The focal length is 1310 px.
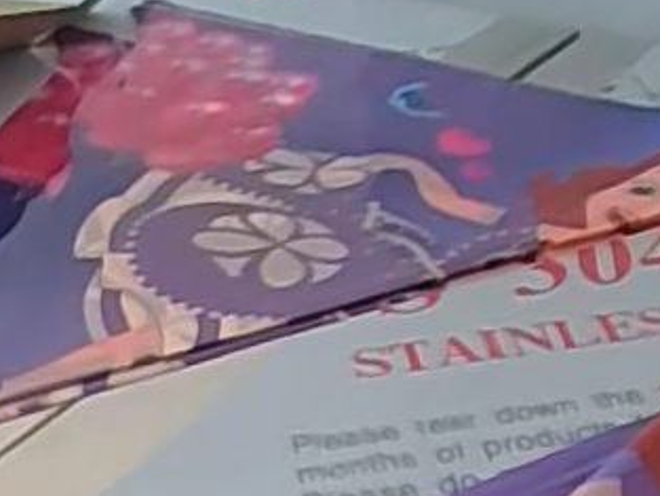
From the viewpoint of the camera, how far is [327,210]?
0.716 metres

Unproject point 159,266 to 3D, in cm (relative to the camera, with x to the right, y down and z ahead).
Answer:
(-8.9, 1.0, 67.7)

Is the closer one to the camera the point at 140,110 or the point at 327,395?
the point at 327,395

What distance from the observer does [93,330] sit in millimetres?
638

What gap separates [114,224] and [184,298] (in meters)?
0.084

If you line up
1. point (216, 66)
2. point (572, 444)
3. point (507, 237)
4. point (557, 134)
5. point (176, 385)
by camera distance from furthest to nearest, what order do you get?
point (216, 66) → point (557, 134) → point (507, 237) → point (176, 385) → point (572, 444)

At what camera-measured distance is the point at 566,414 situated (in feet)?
1.836

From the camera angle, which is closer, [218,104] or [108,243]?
[108,243]

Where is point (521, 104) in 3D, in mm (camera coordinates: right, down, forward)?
(120, -90, 822)

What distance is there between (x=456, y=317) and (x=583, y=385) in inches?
3.01

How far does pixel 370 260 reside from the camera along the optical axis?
26.36 inches

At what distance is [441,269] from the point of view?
659 millimetres

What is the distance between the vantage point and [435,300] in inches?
25.11

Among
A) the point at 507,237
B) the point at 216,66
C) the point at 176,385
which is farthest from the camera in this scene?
the point at 216,66

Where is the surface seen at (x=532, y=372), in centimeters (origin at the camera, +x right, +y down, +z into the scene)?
(8.9, 5.5, 58.1)

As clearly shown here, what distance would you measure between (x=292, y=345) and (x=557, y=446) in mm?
137

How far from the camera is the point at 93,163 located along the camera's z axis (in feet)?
2.599

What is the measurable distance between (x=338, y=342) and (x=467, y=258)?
9.2 centimetres

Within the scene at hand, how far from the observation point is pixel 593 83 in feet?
2.820

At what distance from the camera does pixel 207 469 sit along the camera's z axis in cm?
53.9

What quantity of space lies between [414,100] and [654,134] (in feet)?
0.506

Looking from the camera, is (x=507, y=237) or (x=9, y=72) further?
(x=9, y=72)

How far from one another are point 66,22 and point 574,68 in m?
0.363
